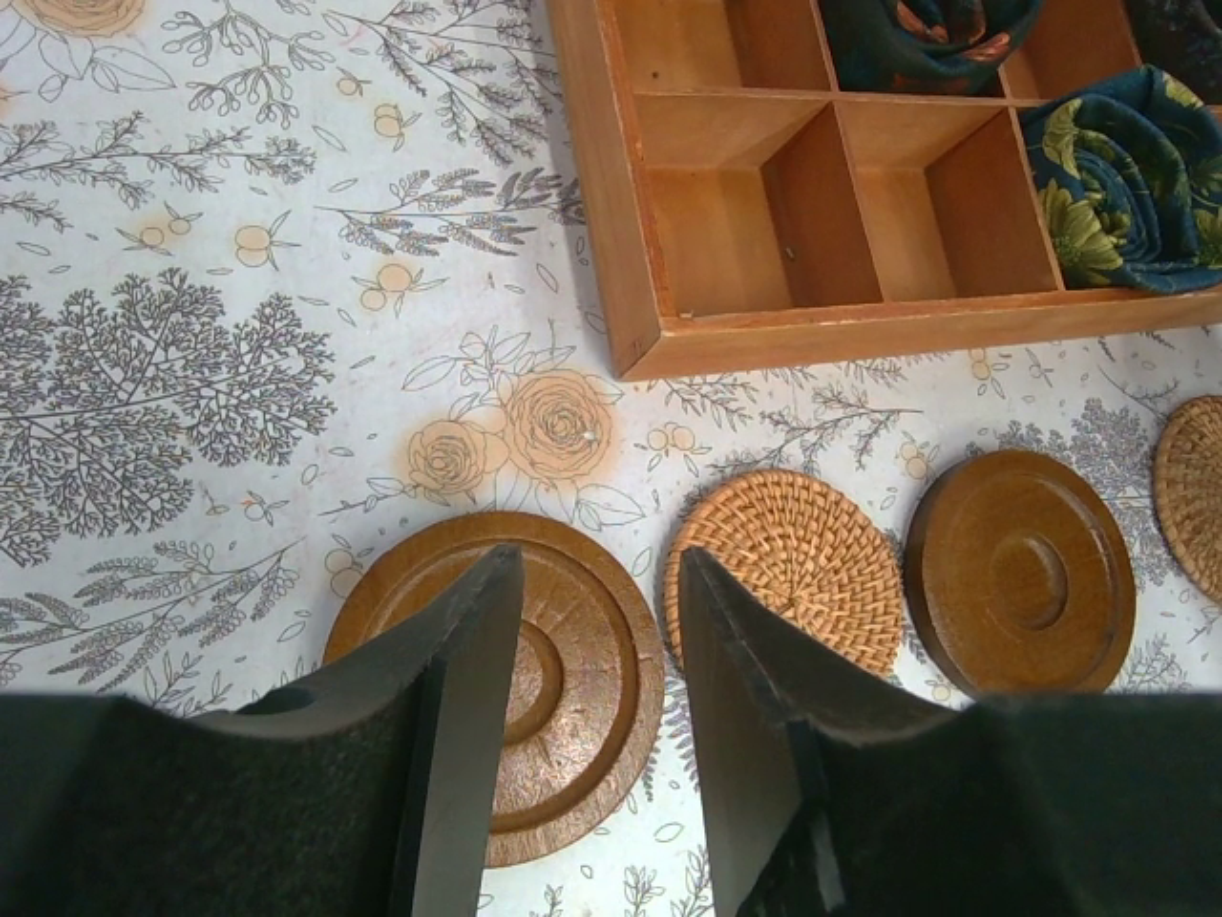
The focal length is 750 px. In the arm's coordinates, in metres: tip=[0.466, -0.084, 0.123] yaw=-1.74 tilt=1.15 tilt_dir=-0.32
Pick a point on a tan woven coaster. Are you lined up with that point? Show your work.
Tan woven coaster: at (1190, 447)
Where the gripper would land if lowered vertically: (504, 600)
Error right in the picture ≈ 0.324 m
Error up in the picture ≈ 0.077 m
Picture right, in the arm's axes = (cos(yaw), sin(yaw)) = (cos(-1.74), sin(-1.74)) = (-0.168, -0.986)
Picture up, in the arm's axes = (-sin(yaw), cos(yaw)) = (0.986, -0.168)
Move = error right × picture right + error up × picture up = 0.324 × (-0.168, -0.986) + 0.077 × (0.986, -0.168) = (0.021, -0.332) m
Target = tip + move = (0.466, -0.084) + (0.021, -0.332) = (0.487, -0.416) m
Distance to move = √(0.021² + (-0.332)²) = 0.333 m
Lined up (within 0.02 m)? 0.333 ≥ 0.02, so no
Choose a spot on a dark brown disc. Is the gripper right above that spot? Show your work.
Dark brown disc: at (1020, 591)
Where the gripper would land if lowered vertically: (504, 600)
Error right in the picture ≈ 0.211 m
Error up in the picture ≈ 0.007 m
Picture right, in the arm's axes = (cos(yaw), sin(yaw)) = (cos(-1.74), sin(-1.74)) = (-0.168, -0.986)
Picture up, in the arm's axes = (-sin(yaw), cos(yaw)) = (0.986, -0.168)
Move = error right × picture right + error up × picture up = 0.211 × (-0.168, -0.986) + 0.007 × (0.986, -0.168) = (-0.029, -0.209) m
Target = tip + move = (0.466, -0.084) + (-0.029, -0.209) = (0.437, -0.293) m
Distance to move = √((-0.029)² + (-0.209)²) = 0.211 m
Lined up (within 0.02 m)? 0.211 ≥ 0.02, so no
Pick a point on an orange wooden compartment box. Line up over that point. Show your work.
Orange wooden compartment box: at (783, 218)
Where the gripper would land if lowered vertically: (504, 600)
Error right in the picture ≈ 0.106 m
Error up in the picture ≈ 0.155 m
Picture right, in the arm's axes = (cos(yaw), sin(yaw)) = (cos(-1.74), sin(-1.74)) = (-0.168, -0.986)
Picture up, in the arm's axes = (-sin(yaw), cos(yaw)) = (0.986, -0.168)
Move = error right × picture right + error up × picture up = 0.106 × (-0.168, -0.986) + 0.155 × (0.986, -0.168) = (0.135, -0.131) m
Target = tip + move = (0.466, -0.084) + (0.135, -0.131) = (0.601, -0.215) m
Distance to move = √(0.135² + (-0.131)²) = 0.188 m
Lined up already (within 0.02 m)? 0.188 ≥ 0.02, so no
